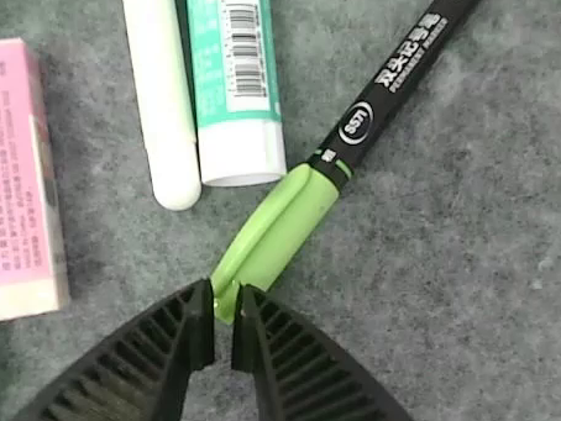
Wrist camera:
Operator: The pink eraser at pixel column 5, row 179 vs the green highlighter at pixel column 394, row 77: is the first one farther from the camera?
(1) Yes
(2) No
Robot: (2)
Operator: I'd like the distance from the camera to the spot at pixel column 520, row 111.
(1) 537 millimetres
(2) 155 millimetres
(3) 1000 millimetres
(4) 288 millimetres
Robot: (2)
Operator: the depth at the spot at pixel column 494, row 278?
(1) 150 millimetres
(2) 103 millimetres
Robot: (1)
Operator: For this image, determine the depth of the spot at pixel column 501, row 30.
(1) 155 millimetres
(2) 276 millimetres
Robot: (1)
